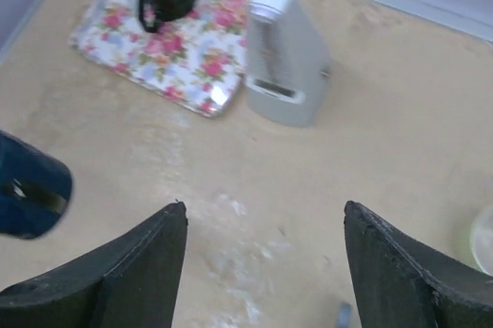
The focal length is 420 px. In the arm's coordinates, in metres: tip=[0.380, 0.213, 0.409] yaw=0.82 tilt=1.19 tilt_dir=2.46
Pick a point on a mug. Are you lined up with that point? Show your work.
Mug: at (4, 181)
Going straight down, the gripper lands at: (317, 296)
Error right in the picture ≈ -0.239 m
Error up in the picture ≈ 0.076 m
Picture right, in the arm's axes = (cos(yaw), sin(yaw)) = (cos(0.82), sin(0.82)) = (0.682, 0.731)
Picture up, in the arm's axes = (-sin(yaw), cos(yaw)) = (-0.731, 0.682)
Move = error right × picture right + error up × picture up = -0.239 × (0.682, 0.731) + 0.076 × (-0.731, 0.682) = (-0.219, -0.123) m
Goal = tip + move = (0.380, 0.213) + (-0.219, -0.123) = (0.161, 0.090) m
Distance to move = √((-0.219)² + (-0.123)²) = 0.251 m
Lined up (within 0.02 m)? 0.251 ≥ 0.02, so no
